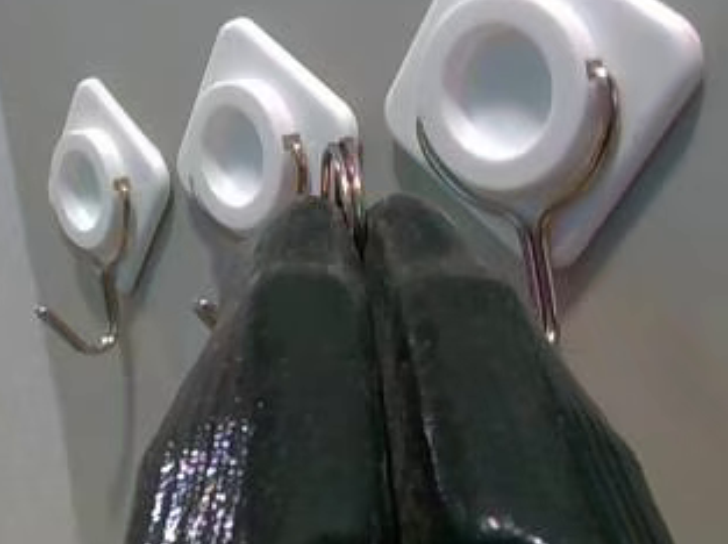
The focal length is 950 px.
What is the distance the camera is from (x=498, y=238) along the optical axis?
0.459 ft

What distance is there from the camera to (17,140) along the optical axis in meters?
0.25

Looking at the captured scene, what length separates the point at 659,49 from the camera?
115 mm

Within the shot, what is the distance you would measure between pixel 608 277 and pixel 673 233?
0.037ft

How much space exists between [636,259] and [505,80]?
2.9 centimetres

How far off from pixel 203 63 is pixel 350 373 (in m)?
0.13

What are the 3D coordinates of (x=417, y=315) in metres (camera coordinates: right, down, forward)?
(0.004, 0.003, 0.074)

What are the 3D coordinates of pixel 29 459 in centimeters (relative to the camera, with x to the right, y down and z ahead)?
(-10.2, 5.7, 28.5)

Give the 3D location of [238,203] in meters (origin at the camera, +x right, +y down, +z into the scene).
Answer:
(-0.024, -0.013, 0.176)

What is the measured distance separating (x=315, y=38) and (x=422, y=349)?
100 millimetres

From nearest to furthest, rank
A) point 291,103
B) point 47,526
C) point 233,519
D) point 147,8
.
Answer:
point 233,519 → point 291,103 → point 147,8 → point 47,526

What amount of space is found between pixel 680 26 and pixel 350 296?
0.06m

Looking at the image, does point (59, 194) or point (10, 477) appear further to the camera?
point (10, 477)

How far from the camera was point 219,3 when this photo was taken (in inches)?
6.87

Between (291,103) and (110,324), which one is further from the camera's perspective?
(110,324)

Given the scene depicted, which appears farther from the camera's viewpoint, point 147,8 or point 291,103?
point 147,8

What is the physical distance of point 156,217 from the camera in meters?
0.20

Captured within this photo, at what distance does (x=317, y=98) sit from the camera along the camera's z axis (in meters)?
0.16

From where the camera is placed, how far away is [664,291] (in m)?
0.12

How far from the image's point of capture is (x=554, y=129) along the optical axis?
0.12m

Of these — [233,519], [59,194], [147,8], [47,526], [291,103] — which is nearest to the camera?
[233,519]

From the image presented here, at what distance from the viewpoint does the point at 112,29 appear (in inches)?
8.04

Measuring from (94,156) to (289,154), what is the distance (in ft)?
0.22
